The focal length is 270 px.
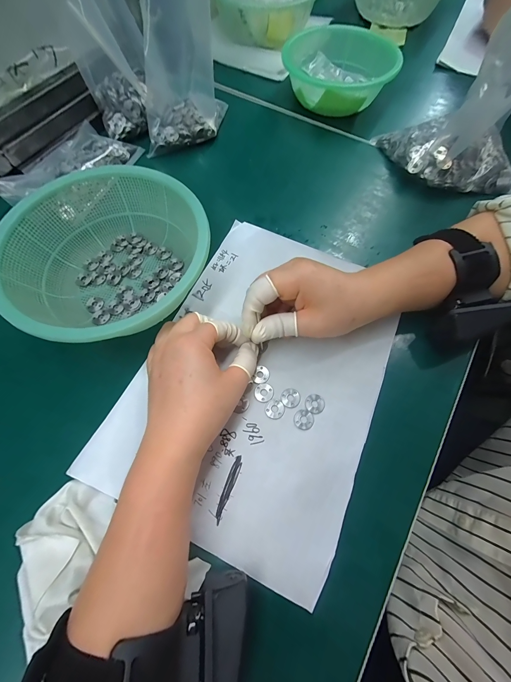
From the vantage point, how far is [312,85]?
36.7cm

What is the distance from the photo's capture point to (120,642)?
0.131 metres

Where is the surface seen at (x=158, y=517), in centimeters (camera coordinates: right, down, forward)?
(-5.5, 10.0, 15.4)

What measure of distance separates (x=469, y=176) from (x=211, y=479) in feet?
1.441

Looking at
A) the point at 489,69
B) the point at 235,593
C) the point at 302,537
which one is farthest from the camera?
the point at 489,69

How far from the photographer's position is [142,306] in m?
0.280

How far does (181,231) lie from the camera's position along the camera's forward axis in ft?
0.975

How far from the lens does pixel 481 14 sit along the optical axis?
0.482 m

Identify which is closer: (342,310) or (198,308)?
(342,310)

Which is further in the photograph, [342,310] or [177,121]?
[177,121]

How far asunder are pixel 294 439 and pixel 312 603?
0.351ft

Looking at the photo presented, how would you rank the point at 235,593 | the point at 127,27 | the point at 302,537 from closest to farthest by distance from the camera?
1. the point at 235,593
2. the point at 302,537
3. the point at 127,27

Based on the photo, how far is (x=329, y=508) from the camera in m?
0.208

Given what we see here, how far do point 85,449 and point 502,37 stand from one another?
507mm

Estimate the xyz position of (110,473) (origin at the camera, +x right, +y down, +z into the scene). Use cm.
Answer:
(-11.6, 10.6, 21.7)

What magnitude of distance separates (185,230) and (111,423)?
20.6 centimetres

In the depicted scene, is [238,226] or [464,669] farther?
[238,226]

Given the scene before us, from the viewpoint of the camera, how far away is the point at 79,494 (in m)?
0.211

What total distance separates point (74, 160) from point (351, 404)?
1.464 feet

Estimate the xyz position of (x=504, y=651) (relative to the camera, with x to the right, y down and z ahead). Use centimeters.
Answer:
(16.2, 20.2, 17.7)

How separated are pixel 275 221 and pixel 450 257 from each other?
187 mm

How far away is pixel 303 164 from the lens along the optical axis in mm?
364

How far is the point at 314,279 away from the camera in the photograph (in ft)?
0.681
